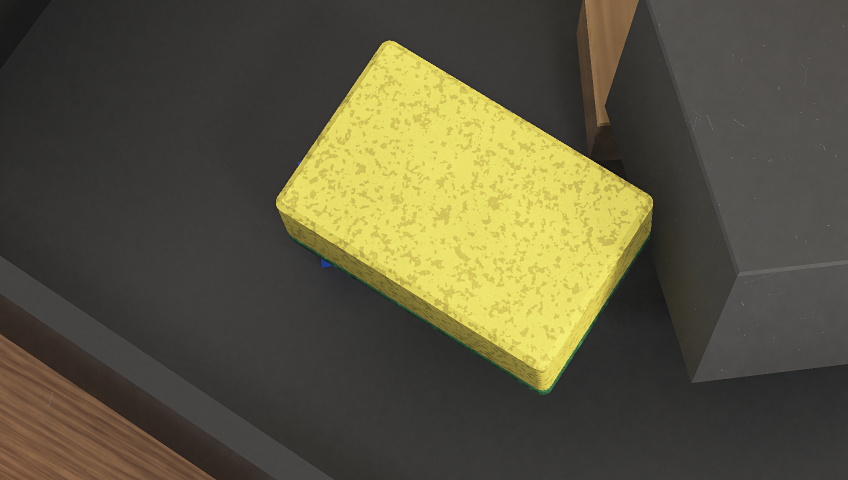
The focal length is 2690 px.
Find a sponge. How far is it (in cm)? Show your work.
Location: (466, 216)
Endpoints: (325, 127), (607, 303)
Size in pixels = sqrt((607 - 325)^2 + (303 - 127)^2) = 332 px
Real size: about 9.7 cm
Distance from the camera = focal length * real size / size in pixels = 2690 * 9.7 / 332 = 78.6 cm
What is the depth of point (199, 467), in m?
0.857
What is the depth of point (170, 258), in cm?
87.4
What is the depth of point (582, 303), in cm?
76.0
